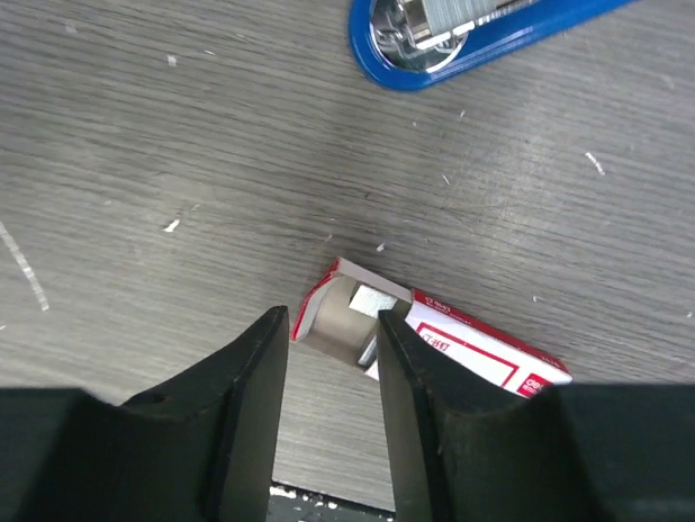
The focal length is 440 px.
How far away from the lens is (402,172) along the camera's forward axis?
0.153 m

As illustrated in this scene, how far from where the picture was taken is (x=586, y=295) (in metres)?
0.164

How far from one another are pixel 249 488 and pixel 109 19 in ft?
0.484

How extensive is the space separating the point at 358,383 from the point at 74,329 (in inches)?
4.90

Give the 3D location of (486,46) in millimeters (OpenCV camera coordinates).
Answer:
(41, -63, 131)

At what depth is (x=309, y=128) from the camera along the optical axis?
0.491 feet

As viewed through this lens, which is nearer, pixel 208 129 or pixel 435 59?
pixel 435 59

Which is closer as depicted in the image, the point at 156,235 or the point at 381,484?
the point at 156,235

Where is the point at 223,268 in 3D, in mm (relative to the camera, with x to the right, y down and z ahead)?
(-48, 3, 171)

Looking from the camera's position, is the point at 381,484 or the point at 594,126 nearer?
the point at 594,126

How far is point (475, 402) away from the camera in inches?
2.78

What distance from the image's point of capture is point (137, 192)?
0.162 metres

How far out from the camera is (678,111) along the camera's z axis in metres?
0.140

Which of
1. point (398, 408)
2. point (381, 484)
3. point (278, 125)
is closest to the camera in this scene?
point (398, 408)

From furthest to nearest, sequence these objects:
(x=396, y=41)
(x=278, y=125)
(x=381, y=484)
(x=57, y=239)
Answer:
(x=381, y=484)
(x=57, y=239)
(x=278, y=125)
(x=396, y=41)

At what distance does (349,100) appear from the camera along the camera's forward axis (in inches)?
5.74

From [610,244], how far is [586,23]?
7.3cm

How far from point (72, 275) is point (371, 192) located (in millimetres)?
126

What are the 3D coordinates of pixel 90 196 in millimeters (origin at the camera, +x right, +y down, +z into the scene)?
(-97, -24, 164)

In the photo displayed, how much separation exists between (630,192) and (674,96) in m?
0.031

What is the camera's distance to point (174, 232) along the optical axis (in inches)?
6.57

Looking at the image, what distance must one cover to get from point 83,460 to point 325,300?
13.6cm

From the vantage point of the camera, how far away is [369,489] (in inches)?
8.15
